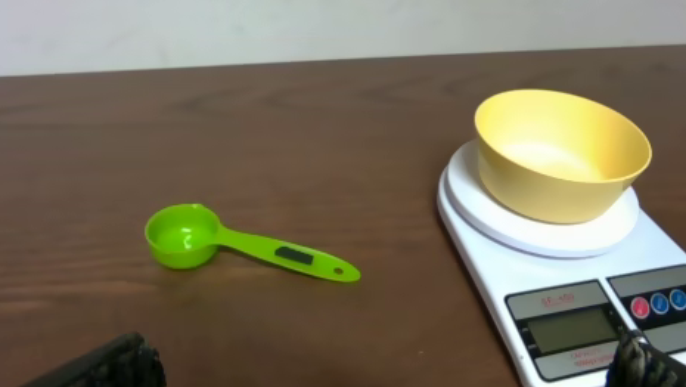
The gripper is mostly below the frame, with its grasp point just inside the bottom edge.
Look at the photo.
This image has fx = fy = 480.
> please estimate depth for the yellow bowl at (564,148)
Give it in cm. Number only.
38.1
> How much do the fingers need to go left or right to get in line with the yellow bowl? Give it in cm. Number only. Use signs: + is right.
+14.0
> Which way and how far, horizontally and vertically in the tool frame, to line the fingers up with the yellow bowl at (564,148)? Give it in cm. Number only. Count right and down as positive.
[+14.0, +6.0]
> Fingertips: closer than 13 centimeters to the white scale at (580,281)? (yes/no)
no
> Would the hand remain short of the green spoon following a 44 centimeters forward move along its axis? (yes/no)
no
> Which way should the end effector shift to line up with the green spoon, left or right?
left
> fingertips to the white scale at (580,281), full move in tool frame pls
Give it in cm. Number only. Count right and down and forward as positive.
[+12.2, +10.8, +17.9]
